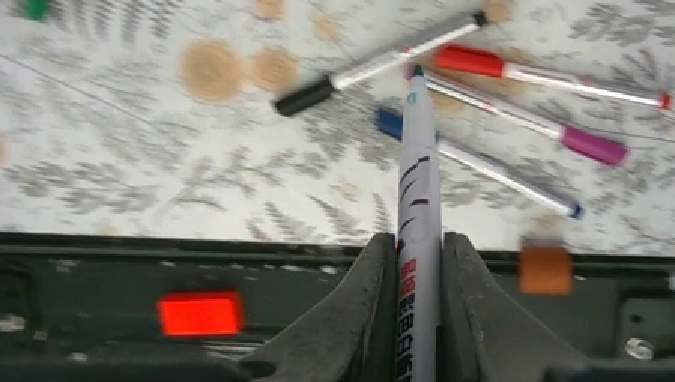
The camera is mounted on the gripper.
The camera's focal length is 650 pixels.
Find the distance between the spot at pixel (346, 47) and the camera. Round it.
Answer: About 40 cm
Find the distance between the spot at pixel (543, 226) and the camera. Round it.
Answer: About 40 cm
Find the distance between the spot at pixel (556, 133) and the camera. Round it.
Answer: About 38 cm
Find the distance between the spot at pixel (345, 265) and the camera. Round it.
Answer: About 44 cm
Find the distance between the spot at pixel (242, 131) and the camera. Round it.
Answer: About 43 cm
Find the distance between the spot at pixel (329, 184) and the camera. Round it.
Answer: About 43 cm
